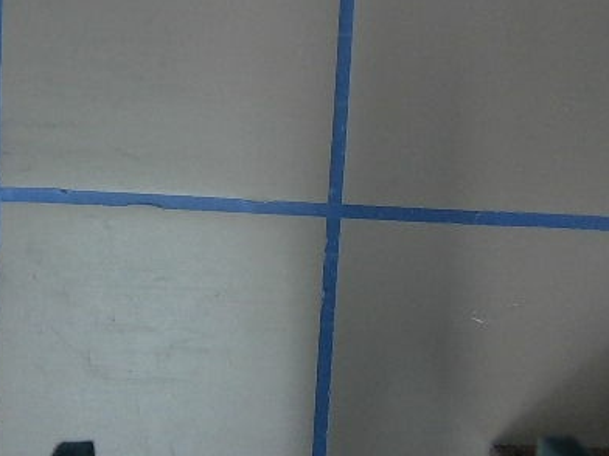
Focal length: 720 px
> Find the depth of the surface at (317, 233). Use mm.
508 mm
> Tell me the distance from the viewpoint to the surface at (602, 295). Use mm.
521 mm
> How far is the surface at (208, 317) from where the picture was taken? Use mm.
512 mm
> From where this photo was taken, how far away is the surface at (33, 117)? Use mm.
490 mm
> So how far away from us is the surface at (233, 340) in this picture? Use mm.
515 mm
> Checking: how far is the surface at (92, 374) from my camera right now? Use mm.
514 mm
> Please compute the straight-line distance between the surface at (602, 295) and the surface at (233, 340). Use mm.
261 mm
> The surface at (243, 110) — depth? Use mm.
495 mm
